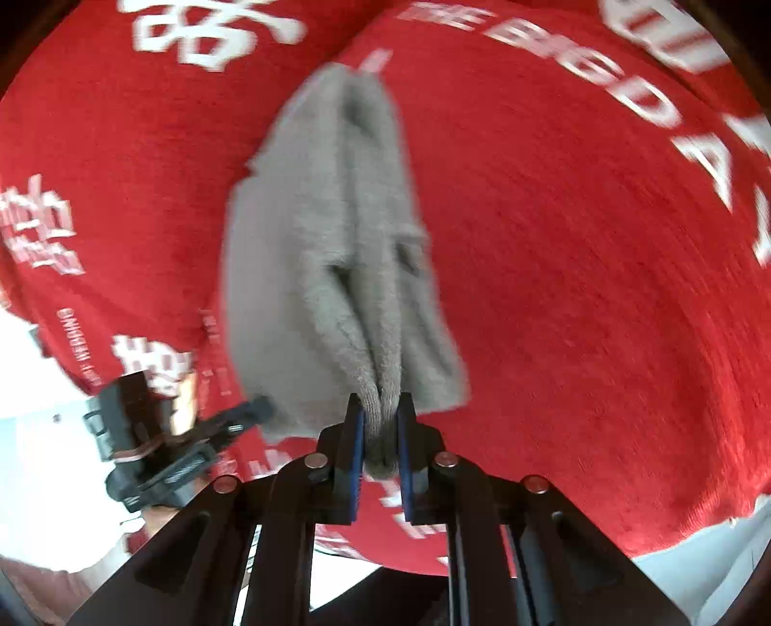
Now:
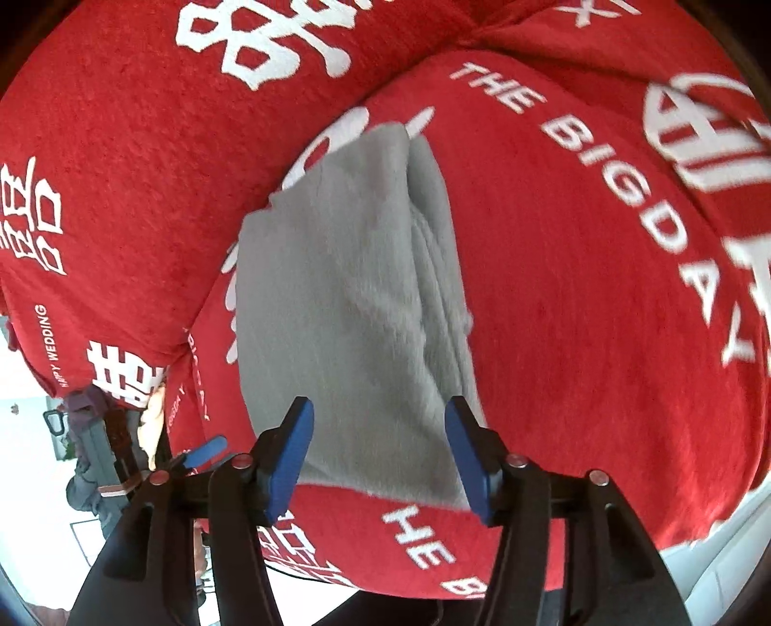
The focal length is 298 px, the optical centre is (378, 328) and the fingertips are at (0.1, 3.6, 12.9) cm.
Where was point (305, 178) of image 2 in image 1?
[272, 139]
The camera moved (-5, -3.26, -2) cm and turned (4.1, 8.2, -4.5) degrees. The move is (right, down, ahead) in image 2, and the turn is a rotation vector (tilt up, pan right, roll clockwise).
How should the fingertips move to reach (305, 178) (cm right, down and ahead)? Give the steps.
In image 1: (272, 139)
Lens distortion: too large to triangulate
Depth by eye: about 23.3 cm
Right of the camera: about -6.4 cm
Down from the camera: about -13.2 cm
Offset = (right, down, depth) - fingertips = (-6.4, -13.2, 23.3) - (0.1, 3.6, 12.9) = (-6.5, -16.8, 10.4) cm
Is that point where the fingertips would close? no
